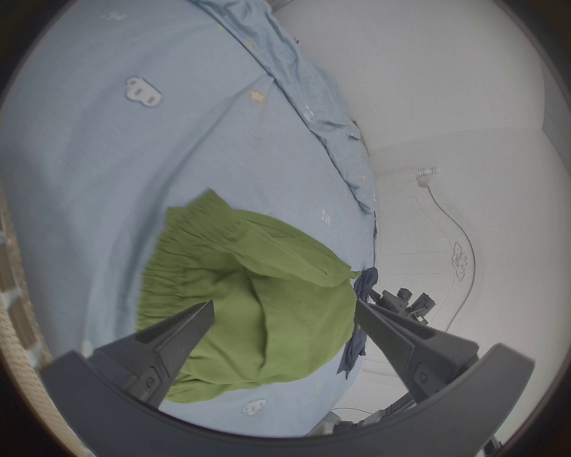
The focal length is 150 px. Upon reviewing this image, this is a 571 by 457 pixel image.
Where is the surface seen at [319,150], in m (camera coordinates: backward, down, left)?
(-0.400, -0.220, -0.095)

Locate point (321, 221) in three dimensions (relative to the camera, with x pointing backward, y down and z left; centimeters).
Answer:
(-36.0, -1.8, -8.6)

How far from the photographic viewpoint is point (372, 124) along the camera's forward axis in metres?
1.152

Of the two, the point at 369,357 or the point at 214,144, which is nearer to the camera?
the point at 214,144

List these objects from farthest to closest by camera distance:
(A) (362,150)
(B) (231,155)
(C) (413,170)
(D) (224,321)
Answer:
1. (C) (413,170)
2. (A) (362,150)
3. (B) (231,155)
4. (D) (224,321)

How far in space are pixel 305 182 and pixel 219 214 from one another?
21.6cm

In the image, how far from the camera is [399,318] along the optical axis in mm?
61

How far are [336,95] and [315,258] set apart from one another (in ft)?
1.946

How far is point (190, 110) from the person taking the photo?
133 millimetres

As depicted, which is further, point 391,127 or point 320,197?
point 391,127

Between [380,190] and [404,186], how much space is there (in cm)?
19.0

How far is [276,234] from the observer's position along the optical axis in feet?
0.710

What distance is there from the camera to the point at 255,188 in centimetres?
20.7

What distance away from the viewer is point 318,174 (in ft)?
1.230

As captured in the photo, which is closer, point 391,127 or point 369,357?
point 369,357

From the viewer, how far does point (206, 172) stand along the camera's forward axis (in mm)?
152

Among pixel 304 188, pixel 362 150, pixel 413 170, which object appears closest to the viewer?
pixel 304 188

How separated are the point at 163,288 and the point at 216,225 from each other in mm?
77

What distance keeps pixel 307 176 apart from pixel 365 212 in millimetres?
622

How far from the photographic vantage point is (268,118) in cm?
24.2

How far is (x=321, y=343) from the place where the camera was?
26.4 centimetres

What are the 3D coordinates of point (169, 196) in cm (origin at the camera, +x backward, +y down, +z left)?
(-12.0, -3.0, 10.8)

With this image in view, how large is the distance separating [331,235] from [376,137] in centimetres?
148.8
